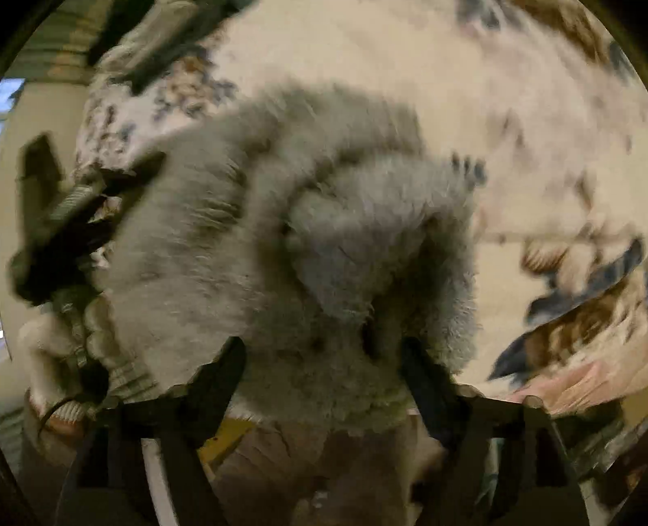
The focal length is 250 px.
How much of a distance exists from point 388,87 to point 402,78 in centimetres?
1.5

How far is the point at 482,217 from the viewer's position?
0.534 feet

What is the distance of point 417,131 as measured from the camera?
160 millimetres

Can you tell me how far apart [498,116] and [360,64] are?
121 millimetres

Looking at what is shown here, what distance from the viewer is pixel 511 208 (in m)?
0.15

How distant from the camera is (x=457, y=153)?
0.502ft

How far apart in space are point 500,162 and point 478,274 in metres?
0.09

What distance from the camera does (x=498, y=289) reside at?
6.84 inches

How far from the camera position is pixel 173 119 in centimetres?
26.6

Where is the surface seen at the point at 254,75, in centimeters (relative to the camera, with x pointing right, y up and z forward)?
(-7.4, 20.2, 20.6)

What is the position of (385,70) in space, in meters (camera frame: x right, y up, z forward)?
(0.051, 0.161, 0.158)

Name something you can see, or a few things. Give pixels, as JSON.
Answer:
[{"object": "blanket", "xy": [527, 100]}, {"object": "pants", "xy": [242, 202]}]

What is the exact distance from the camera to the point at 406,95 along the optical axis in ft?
0.51

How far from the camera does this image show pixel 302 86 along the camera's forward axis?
0.19 meters

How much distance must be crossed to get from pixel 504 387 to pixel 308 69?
1.162ft
